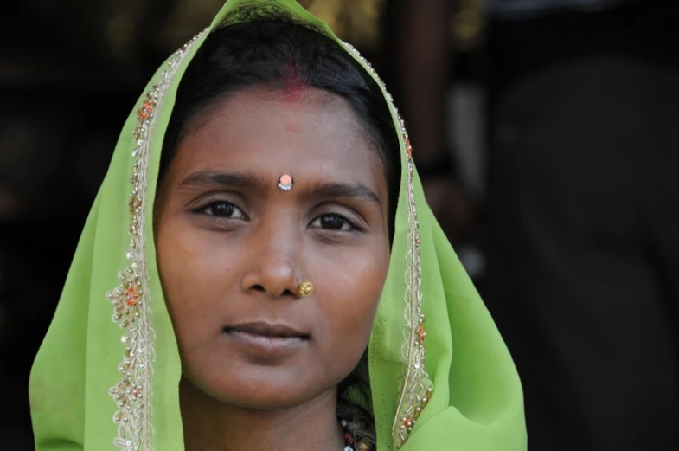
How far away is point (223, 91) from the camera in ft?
12.2

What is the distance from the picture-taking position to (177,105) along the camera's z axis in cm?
377

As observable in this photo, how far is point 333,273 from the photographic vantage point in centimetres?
358

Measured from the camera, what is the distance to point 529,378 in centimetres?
571

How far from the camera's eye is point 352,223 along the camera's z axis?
3744 mm

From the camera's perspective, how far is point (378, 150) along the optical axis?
3.87 m

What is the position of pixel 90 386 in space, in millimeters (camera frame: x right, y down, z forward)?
(-445, 287, 3559)

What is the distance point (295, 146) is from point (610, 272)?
2.10 m

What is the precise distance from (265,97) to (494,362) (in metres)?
0.78

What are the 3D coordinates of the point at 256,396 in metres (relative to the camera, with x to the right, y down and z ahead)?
(-0.14, 0.30, 3.47)

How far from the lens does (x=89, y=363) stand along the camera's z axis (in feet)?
11.8

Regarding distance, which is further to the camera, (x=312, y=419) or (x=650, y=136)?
(x=650, y=136)

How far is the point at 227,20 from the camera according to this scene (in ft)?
12.8

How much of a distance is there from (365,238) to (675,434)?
2105mm

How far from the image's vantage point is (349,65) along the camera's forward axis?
12.8ft

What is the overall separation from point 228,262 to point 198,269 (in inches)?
2.2

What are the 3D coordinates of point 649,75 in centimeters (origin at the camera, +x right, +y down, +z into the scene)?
(86, -41, 552)

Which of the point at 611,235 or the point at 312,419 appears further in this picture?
the point at 611,235

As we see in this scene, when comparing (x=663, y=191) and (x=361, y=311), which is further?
(x=663, y=191)

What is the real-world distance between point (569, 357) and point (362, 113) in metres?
1.90

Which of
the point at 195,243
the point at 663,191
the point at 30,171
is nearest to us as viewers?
the point at 195,243

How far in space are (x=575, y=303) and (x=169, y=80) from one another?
2097 mm

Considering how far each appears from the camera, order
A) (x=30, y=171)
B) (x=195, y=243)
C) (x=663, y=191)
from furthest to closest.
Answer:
(x=30, y=171), (x=663, y=191), (x=195, y=243)
